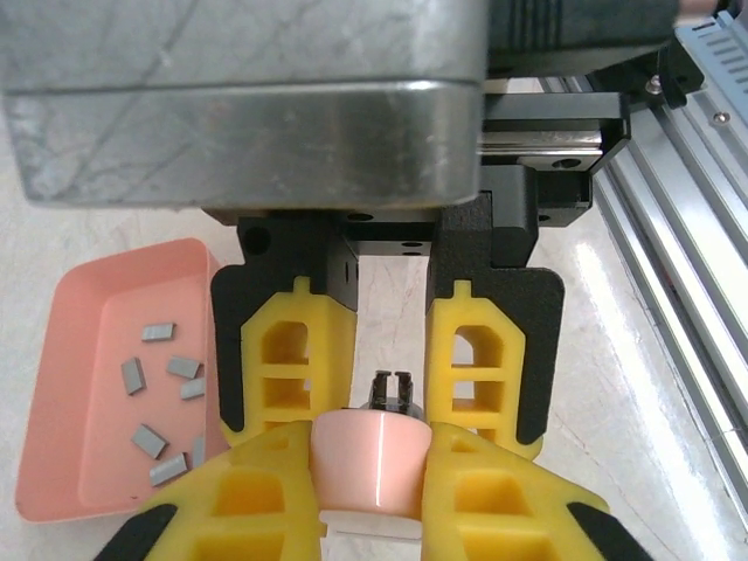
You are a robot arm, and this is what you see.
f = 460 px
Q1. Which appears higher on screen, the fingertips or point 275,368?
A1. Point 275,368.

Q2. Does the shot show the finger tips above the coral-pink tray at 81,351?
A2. No.

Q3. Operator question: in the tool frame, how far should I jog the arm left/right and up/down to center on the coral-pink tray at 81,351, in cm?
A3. Left: 22.4 centimetres and down: 13.2 centimetres.

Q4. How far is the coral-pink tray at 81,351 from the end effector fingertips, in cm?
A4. 34.6 centimetres.

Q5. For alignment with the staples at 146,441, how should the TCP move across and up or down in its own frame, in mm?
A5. Left: 155 millimetres and down: 168 millimetres.

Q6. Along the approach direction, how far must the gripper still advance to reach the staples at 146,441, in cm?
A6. 17.1 centimetres.

